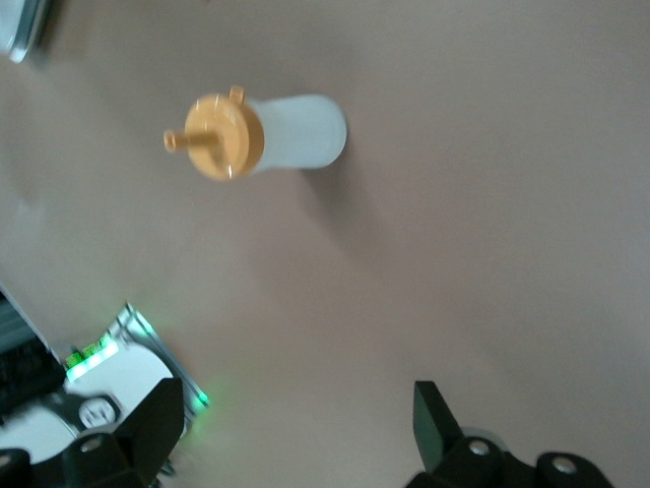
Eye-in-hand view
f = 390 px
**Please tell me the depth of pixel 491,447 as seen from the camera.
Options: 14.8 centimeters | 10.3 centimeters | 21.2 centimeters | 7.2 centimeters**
10.3 centimeters

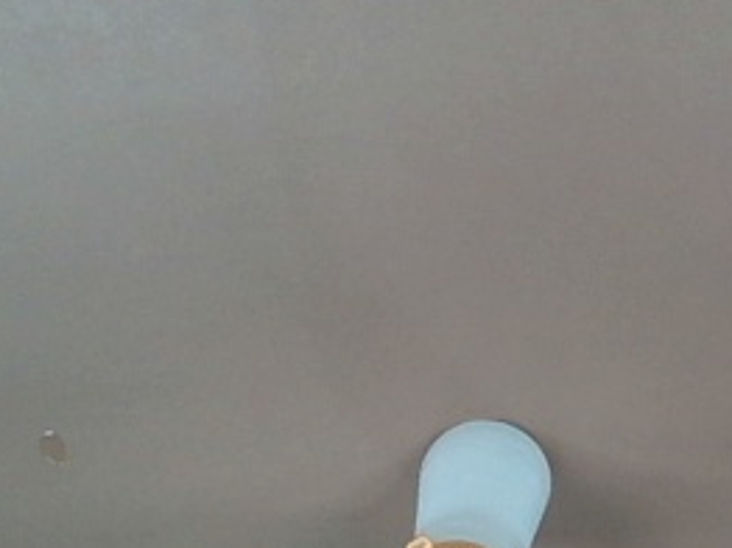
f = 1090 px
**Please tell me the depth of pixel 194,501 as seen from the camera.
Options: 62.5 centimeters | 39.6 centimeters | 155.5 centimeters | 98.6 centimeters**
62.5 centimeters

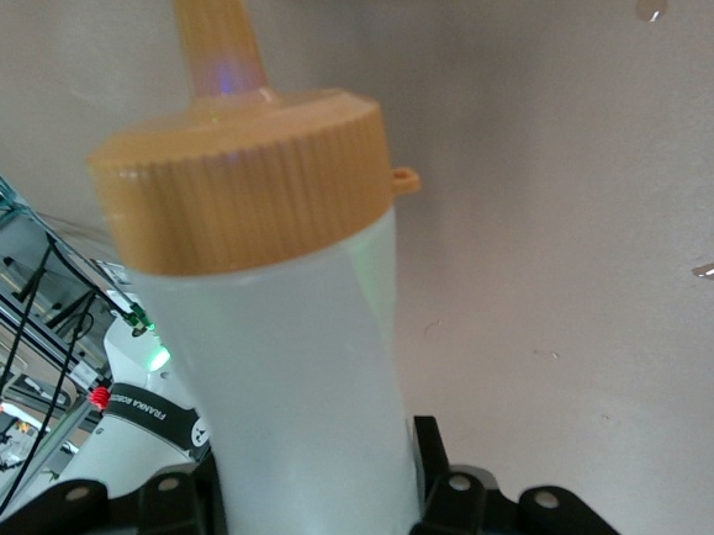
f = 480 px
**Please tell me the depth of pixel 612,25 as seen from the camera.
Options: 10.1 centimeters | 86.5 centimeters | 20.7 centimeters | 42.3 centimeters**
20.7 centimeters

